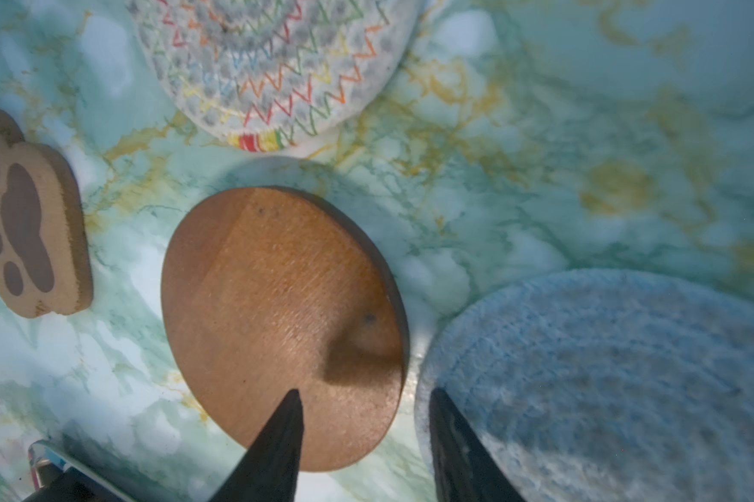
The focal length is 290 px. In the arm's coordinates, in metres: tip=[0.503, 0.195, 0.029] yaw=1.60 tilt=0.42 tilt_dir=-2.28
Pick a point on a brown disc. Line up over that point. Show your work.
Brown disc: at (278, 302)
Where the gripper would land: (362, 397)
Offset right in the picture ≈ -0.032 m
Offset up in the picture ≈ 0.028 m
Picture right, in the arm's axes = (cos(yaw), sin(yaw)) = (cos(1.60), sin(1.60)) = (-0.029, 1.000)
Picture up, in the arm's axes = (-sin(yaw), cos(yaw)) = (-1.000, -0.029)
Move = offset right × picture right + offset up × picture up = -0.032 × (-0.029, 1.000) + 0.028 × (-1.000, -0.029) = (-0.027, -0.033) m
Target = tip + move = (0.503, 0.195) + (-0.027, -0.033) = (0.476, 0.162) m
Length of the move = √((-0.027)² + (-0.033)²) = 0.043 m
Already lined up (within 0.02 m)? 0.043 ≥ 0.02, so no
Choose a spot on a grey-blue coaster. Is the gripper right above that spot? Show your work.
Grey-blue coaster: at (598, 368)
Where the gripper would land: (362, 397)
Offset right in the picture ≈ 0.067 m
Offset up in the picture ≈ 0.021 m
Picture right, in the arm's axes = (cos(yaw), sin(yaw)) = (cos(1.60), sin(1.60)) = (-0.029, 1.000)
Picture up, in the arm's axes = (-sin(yaw), cos(yaw)) = (-1.000, -0.029)
Move = offset right × picture right + offset up × picture up = 0.067 × (-0.029, 1.000) + 0.021 × (-1.000, -0.029) = (-0.023, 0.066) m
Target = tip + move = (0.503, 0.195) + (-0.023, 0.066) = (0.480, 0.261) m
Length of the move = √((-0.023)² + 0.066²) = 0.070 m
Lined up (within 0.02 m)? 0.070 ≥ 0.02, so no
